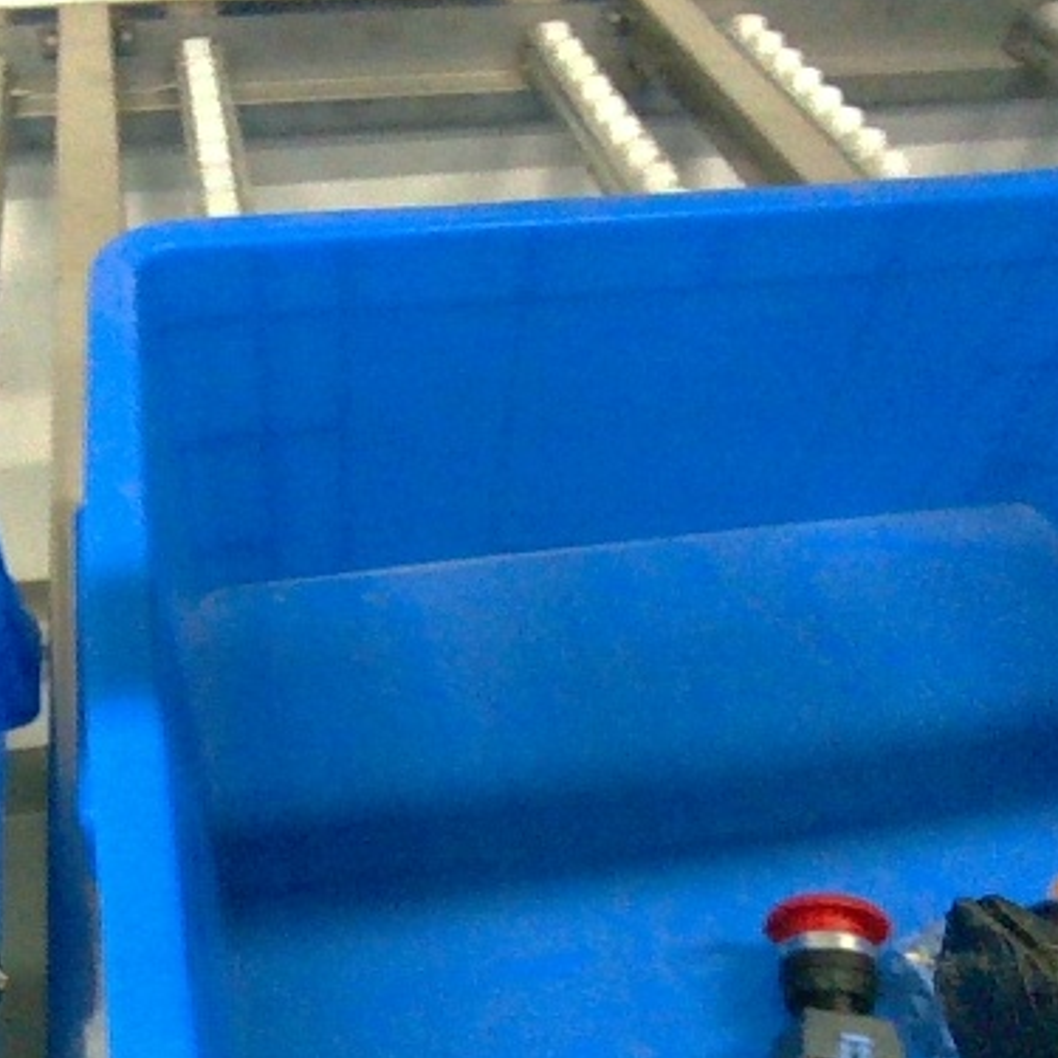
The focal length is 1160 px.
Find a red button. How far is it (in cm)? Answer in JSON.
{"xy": [830, 921], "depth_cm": 35.7}
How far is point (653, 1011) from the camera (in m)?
0.373
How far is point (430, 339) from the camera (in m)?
0.395
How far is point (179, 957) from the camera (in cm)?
20.2
